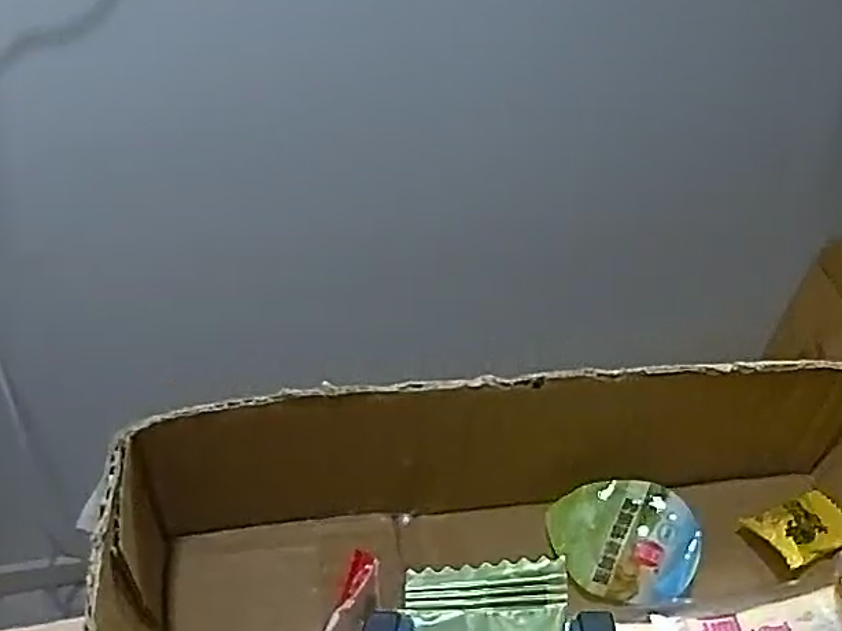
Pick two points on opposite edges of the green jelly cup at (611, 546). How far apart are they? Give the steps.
True size ≈ 4.7 cm
Endpoints: (553, 553), (701, 536)
Size in the image = sqrt((701 - 553)^2 + (553 - 536)^2) = 149 px
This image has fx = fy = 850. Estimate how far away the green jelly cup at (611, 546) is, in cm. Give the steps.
Distance = focal length * true size / size in the image = 850 * 4.7 / 149 = 26.8 cm
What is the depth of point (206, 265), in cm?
62.9
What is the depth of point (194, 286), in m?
0.642
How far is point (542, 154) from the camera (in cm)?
64.4
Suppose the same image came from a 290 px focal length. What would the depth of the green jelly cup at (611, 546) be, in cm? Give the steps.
Distance = focal length * true size / size in the image = 290 * 4.7 / 149 = 9.1 cm
